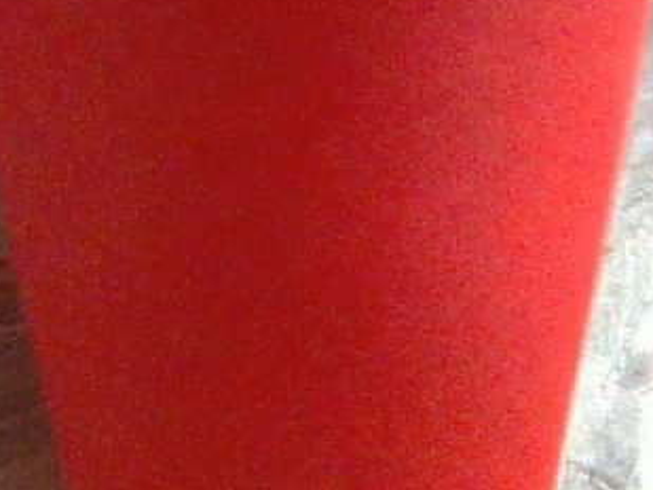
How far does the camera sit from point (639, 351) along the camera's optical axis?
27.2cm

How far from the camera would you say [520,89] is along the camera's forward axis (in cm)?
3.9

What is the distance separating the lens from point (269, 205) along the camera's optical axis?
3.8 centimetres

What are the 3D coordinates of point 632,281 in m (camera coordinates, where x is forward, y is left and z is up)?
(0.239, -0.087, -0.011)

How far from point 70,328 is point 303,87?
19 mm

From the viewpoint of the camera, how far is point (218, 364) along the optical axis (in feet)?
0.137

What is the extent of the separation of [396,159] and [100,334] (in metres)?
0.018

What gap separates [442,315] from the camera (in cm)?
4.2

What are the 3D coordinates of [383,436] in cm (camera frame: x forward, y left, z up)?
(4.4, -0.3, -1.0)

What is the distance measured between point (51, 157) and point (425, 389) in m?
0.022

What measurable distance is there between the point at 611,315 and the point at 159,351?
21.1 cm

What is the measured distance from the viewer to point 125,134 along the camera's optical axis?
0.038 m

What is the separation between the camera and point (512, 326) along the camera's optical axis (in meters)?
0.044

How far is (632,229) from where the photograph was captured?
22.1 cm

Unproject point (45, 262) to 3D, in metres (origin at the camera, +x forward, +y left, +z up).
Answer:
(0.043, 0.015, -0.001)

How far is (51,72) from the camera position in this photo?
3.8cm
